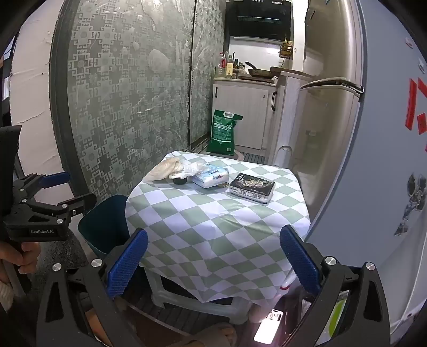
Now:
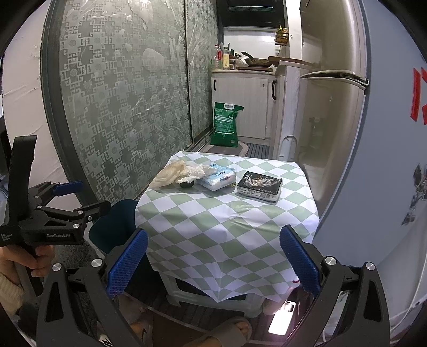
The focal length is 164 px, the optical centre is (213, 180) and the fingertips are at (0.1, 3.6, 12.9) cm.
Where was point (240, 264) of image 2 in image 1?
[227, 264]
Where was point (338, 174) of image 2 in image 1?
[330, 180]
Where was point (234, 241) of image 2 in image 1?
[223, 238]
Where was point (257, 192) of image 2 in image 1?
[249, 192]
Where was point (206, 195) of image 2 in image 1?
[198, 192]
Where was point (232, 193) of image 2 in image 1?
[223, 192]
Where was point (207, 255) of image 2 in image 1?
[194, 252]
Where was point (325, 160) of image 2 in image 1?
[318, 166]
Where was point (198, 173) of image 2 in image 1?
[192, 170]
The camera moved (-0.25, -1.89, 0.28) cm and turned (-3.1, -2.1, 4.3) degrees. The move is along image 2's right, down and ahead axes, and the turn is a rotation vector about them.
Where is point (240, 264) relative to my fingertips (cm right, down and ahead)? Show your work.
In image 1: (227, 264)
Lens distortion: too large to triangulate
Depth by eye ~ 23.7 cm
Right of the camera ~ 4.4 cm
Down from the camera ~ 13.7 cm
Offset = (right, down, depth) - fingertips = (4.4, 13.7, 23.7) - (0.1, 3.6, 12.9) = (4.3, 10.1, 10.8) cm
Would the fingertips close on that exact spot? no
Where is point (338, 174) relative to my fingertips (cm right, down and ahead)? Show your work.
In image 1: (330, 180)
Lens distortion: too large to triangulate
Depth by eye ~ 20.7 cm
Right of the camera ~ 20.2 cm
Down from the camera ~ -0.9 cm
Offset = (right, down, depth) - fingertips = (20.2, -0.9, 20.7) - (0.1, 3.6, 12.9) = (20.1, -4.5, 7.8) cm
Would the fingertips close on that exact spot? no
